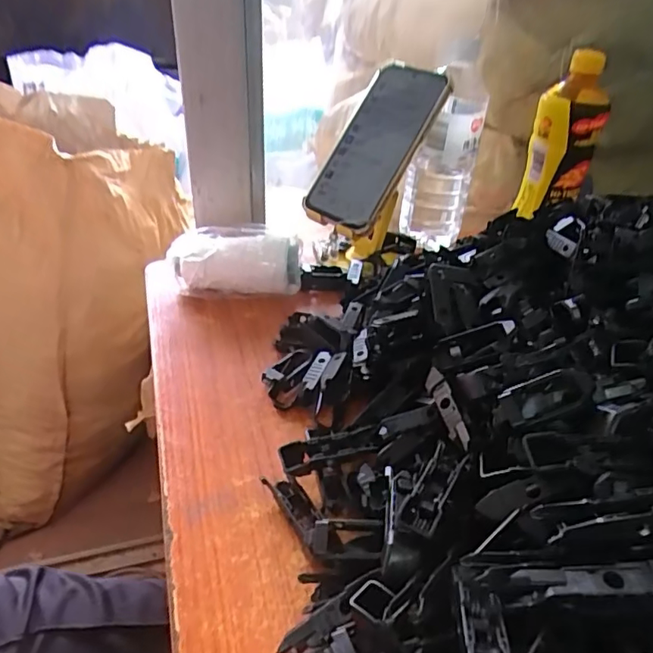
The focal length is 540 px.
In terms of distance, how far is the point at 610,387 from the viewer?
0.282m

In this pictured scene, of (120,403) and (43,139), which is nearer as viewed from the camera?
(43,139)

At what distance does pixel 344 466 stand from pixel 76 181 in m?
0.555

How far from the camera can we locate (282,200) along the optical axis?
125.9 centimetres

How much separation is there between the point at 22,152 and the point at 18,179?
3.7 cm

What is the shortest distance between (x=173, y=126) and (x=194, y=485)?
3.635ft

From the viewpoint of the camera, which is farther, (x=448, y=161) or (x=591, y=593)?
(x=448, y=161)

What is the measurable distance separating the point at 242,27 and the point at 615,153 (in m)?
0.568

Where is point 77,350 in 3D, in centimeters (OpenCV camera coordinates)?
(-37.1, 3.6, 80.7)

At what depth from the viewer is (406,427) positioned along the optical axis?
344 millimetres

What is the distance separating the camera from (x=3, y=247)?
760 mm

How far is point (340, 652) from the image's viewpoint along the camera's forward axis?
244 millimetres

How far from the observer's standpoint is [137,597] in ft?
1.372

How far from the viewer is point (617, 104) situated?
71.0 centimetres

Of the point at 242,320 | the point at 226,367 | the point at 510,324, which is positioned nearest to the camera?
the point at 510,324

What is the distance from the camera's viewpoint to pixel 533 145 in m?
0.585

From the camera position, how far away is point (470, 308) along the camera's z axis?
0.397 meters

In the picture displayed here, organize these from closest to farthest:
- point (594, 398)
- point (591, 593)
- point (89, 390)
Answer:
point (591, 593) < point (594, 398) < point (89, 390)

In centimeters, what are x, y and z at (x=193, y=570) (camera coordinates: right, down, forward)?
(-7.3, 13.4, 29.8)

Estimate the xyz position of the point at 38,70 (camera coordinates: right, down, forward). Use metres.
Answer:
(-0.616, -0.548, 1.156)

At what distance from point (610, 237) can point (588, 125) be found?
237 mm

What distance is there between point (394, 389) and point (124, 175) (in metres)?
0.538

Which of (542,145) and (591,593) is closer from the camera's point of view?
(591,593)
